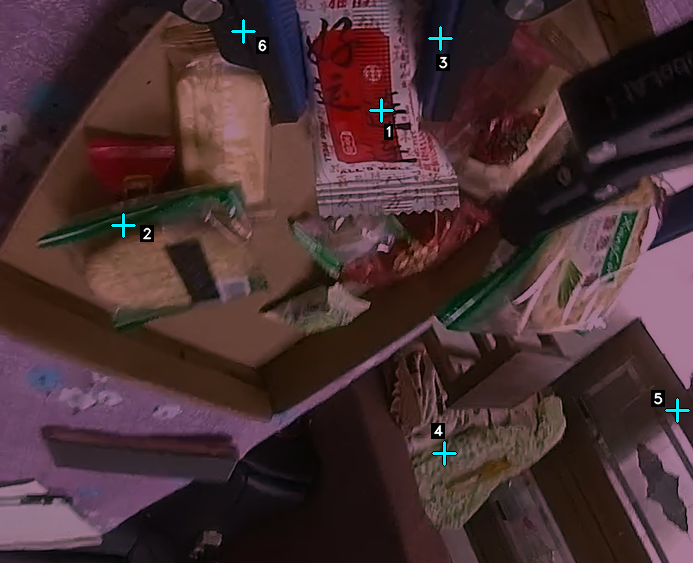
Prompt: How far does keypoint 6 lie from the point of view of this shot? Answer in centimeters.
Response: About 8.3 cm.

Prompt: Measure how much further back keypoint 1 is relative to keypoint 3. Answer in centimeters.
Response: About 2.7 cm.

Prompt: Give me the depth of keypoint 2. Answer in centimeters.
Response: About 17.7 cm.

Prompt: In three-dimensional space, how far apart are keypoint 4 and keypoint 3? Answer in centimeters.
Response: About 182.6 cm.

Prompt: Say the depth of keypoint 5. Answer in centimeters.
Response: About 240.4 cm.

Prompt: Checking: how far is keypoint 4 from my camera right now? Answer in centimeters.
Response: About 175.6 cm.

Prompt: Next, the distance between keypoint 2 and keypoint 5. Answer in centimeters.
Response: About 305.1 cm.

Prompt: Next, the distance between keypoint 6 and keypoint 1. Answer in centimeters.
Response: About 4.1 cm.

